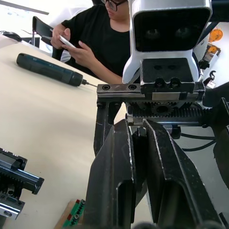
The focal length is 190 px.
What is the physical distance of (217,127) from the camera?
0.422 feet

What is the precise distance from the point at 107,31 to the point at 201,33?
0.905 m

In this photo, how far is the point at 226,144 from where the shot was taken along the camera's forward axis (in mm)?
110

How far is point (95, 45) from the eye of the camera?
0.966 m

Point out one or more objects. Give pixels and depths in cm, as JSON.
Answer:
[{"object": "electric screwdriver", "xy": [49, 71], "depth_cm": 51.3}]

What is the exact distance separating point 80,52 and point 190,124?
84.0 cm

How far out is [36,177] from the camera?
0.170 meters

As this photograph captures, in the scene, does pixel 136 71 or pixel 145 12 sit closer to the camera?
pixel 145 12

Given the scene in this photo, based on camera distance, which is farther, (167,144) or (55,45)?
(55,45)

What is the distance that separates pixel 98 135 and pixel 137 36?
71mm

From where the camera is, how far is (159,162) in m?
0.063

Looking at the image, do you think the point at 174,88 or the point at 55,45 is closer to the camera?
the point at 174,88

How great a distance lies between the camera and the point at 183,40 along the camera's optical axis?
0.395ft

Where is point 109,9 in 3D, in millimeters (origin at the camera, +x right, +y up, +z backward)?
(-23, 486, -869)

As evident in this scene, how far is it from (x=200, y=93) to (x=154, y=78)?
1.27 inches

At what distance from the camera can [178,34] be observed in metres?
0.115

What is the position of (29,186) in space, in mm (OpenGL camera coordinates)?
(-74, -63, -166)

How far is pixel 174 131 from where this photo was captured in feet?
0.455
